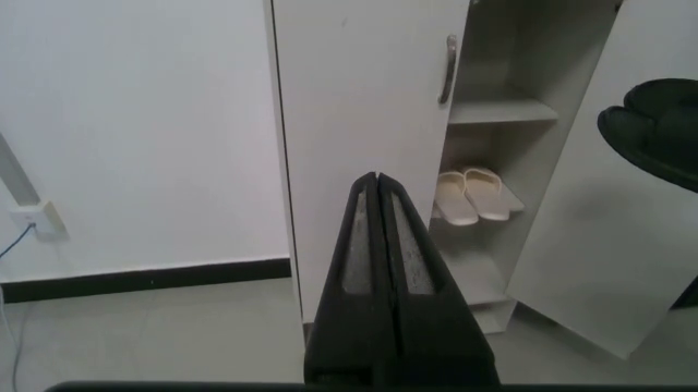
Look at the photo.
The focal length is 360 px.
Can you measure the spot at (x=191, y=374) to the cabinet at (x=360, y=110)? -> 589 mm
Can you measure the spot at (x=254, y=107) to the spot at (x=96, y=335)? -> 570 mm
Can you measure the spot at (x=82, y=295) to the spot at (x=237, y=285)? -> 327 mm
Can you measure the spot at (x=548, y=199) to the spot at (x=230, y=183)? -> 546 mm
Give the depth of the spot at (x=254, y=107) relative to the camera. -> It's about 611 mm away.
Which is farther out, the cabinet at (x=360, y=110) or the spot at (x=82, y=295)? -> The more distant is the spot at (x=82, y=295).
